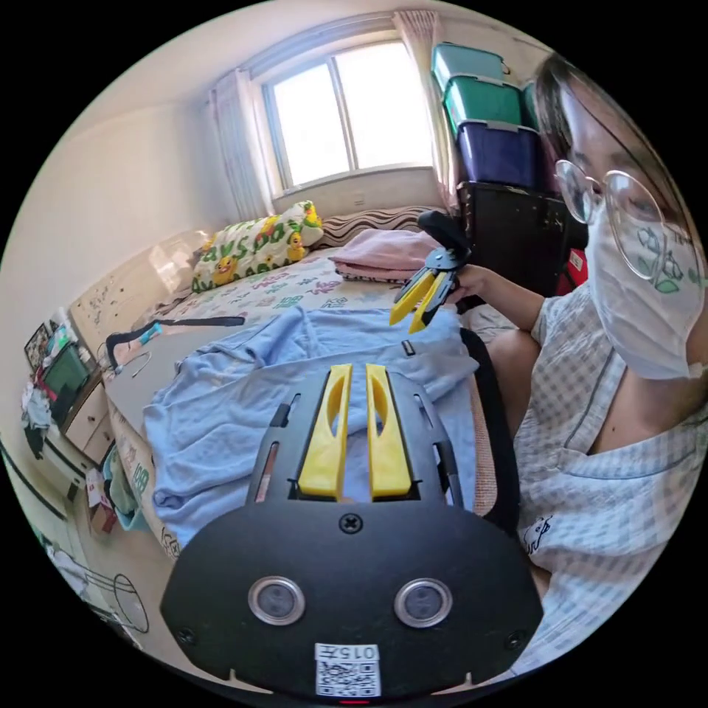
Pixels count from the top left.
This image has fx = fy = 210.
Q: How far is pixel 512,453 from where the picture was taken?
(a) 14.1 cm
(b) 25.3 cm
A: b
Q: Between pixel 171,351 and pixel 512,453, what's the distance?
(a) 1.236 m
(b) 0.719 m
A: a
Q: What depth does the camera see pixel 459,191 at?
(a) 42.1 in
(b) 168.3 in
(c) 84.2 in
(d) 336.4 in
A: a
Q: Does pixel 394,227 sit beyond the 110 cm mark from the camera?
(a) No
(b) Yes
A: b
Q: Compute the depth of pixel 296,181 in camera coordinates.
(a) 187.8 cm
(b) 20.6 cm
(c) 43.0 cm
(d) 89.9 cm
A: a
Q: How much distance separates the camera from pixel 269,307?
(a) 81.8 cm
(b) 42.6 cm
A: a
